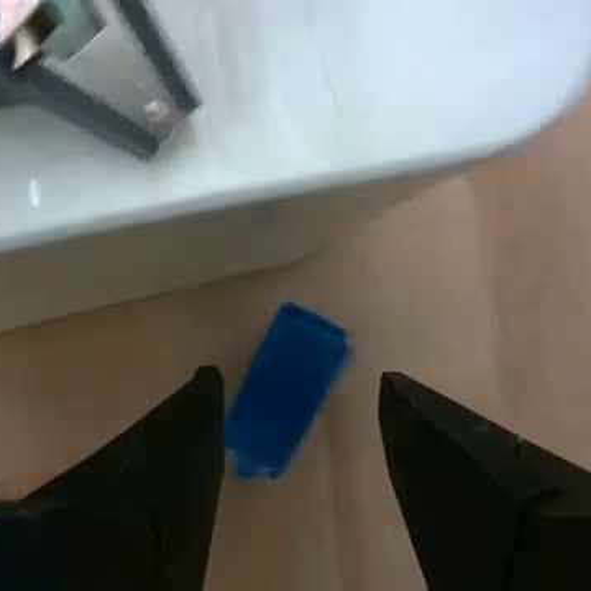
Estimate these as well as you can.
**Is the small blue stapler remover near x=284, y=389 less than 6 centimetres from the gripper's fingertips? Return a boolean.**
true

